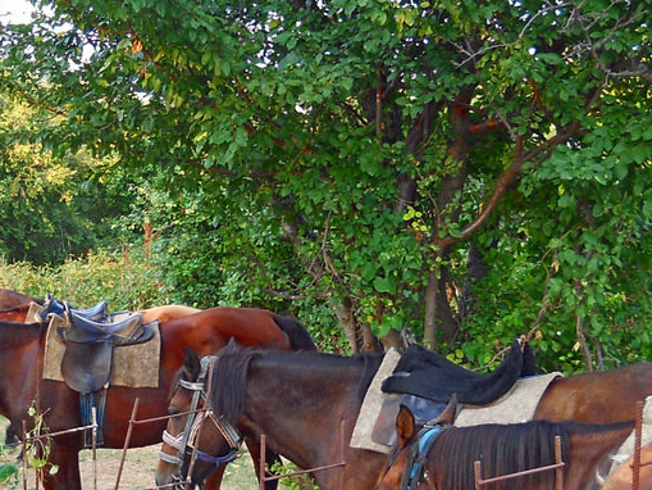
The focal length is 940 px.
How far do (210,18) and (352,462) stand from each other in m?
2.37

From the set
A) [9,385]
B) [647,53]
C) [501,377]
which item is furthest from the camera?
[9,385]

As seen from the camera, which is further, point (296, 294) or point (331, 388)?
point (296, 294)

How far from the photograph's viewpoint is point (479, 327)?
5.62m

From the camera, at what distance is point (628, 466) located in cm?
309

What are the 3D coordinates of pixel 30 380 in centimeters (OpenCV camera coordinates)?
(-204, 92, 624)

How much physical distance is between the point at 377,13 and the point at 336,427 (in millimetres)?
2082

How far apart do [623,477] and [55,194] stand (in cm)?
2162

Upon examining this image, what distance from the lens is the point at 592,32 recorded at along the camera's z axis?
497 cm

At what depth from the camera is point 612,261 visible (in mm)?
4941

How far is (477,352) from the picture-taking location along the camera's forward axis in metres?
5.48

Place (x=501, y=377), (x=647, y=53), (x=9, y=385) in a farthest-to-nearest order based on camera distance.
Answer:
(x=9, y=385)
(x=647, y=53)
(x=501, y=377)

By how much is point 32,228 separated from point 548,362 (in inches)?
768

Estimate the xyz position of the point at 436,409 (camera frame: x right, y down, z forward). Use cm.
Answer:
(49, 74, 420)

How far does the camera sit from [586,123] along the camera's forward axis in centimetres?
490

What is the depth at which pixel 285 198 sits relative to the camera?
5780mm

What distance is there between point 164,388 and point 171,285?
3791mm

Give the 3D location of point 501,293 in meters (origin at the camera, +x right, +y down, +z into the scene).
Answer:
(1.06, 0.30, 5.87)

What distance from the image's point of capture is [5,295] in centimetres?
879

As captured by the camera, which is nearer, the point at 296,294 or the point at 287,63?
the point at 287,63

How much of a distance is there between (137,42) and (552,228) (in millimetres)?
2476

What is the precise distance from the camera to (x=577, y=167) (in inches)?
185

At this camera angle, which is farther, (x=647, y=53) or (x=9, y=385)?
(x=9, y=385)
